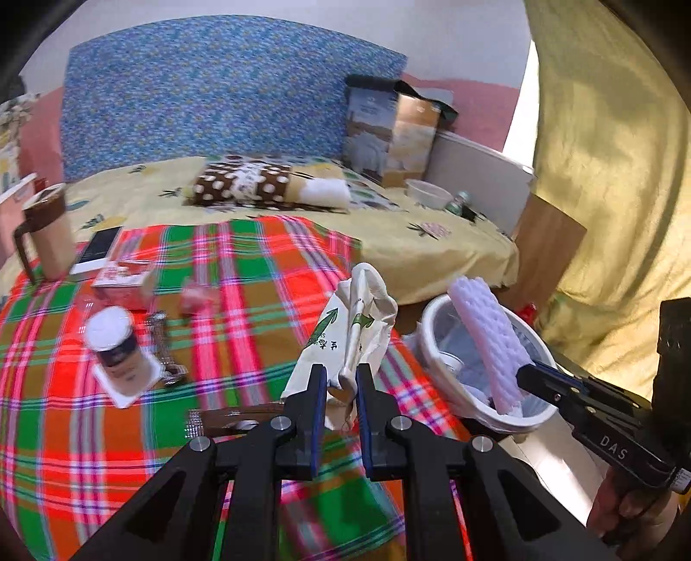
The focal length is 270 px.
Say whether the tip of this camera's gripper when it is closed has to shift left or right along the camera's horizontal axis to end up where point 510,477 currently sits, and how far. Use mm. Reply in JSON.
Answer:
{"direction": "right", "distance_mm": 44}

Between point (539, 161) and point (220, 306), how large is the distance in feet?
4.169

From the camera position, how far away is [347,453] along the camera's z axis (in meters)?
0.180

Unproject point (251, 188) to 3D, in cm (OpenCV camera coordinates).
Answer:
(-25.5, -32.3, 66.9)

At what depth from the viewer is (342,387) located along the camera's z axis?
118 millimetres

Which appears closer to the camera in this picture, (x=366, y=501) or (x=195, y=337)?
(x=366, y=501)

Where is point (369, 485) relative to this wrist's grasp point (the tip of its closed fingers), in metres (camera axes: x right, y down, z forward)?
(0.020, 0.099, 0.031)

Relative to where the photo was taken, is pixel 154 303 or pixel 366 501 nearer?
pixel 366 501

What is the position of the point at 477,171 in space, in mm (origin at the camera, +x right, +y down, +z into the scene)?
(642, -631, 1042)

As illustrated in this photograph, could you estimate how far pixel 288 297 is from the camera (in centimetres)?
30.3

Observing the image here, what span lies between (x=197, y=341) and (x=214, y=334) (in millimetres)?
19

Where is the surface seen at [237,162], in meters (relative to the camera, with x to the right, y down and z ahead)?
(-0.488, -0.651, 1.040)

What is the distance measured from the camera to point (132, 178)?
2.509 ft

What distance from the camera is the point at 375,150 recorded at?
113.6 centimetres

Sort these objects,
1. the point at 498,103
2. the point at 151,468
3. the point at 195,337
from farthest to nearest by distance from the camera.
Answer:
the point at 498,103
the point at 195,337
the point at 151,468

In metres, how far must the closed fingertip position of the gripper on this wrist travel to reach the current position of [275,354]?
0.128

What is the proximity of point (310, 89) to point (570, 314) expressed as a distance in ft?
5.350

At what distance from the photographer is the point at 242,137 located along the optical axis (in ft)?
3.588

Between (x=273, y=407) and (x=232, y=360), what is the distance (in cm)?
6.5

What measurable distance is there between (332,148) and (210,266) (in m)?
1.343

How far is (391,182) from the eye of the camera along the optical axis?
1206 millimetres

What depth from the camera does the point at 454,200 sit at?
1101 millimetres

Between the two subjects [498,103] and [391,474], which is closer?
[391,474]

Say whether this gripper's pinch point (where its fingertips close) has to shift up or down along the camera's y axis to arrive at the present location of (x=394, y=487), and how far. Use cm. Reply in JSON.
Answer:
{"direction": "down", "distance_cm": 10.4}

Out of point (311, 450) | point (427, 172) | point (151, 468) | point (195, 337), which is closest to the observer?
point (311, 450)

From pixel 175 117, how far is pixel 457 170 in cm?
142.7

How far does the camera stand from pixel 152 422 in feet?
0.514
